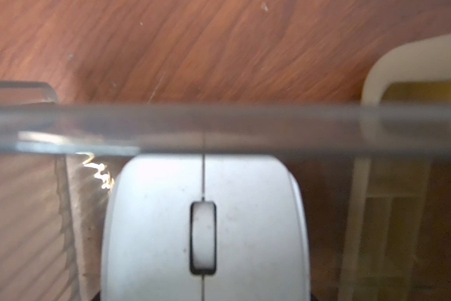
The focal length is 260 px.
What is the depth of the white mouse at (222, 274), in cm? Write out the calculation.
True size ≈ 5.2 cm
Opposite edges: (101, 274), (308, 274)
Apparent size = 308 - 101 = 207 px
Depth = focal length · true size / apparent size = 260 · 5.2 / 207 = 6.5 cm
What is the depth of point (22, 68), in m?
0.089
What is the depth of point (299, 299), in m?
0.066
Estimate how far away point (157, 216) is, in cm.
6.7
